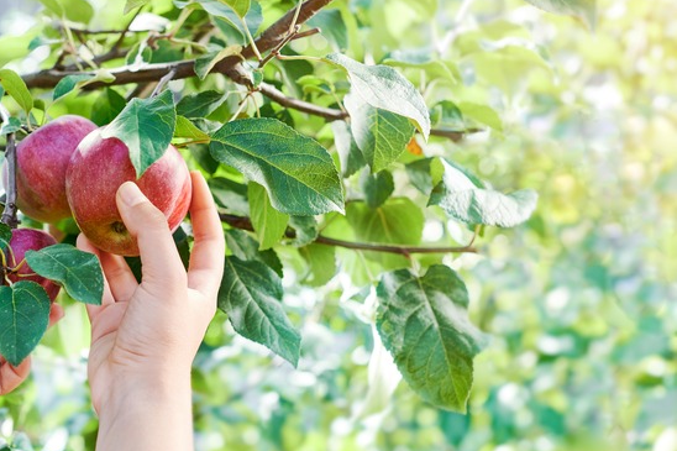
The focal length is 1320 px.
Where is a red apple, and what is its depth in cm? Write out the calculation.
Pixel: (106, 181)
Edge pixels: (67, 190), (190, 189)
Span in the image = sqrt((190 - 67)^2 + (190 - 189)^2) = 123 px
True span: about 6.8 cm
Distance from the camera = focal length * true span / span in the image = 1320 * 6.8 / 123 = 73.0 cm
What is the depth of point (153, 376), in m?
0.751
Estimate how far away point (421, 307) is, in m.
0.853
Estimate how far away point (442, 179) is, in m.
0.807
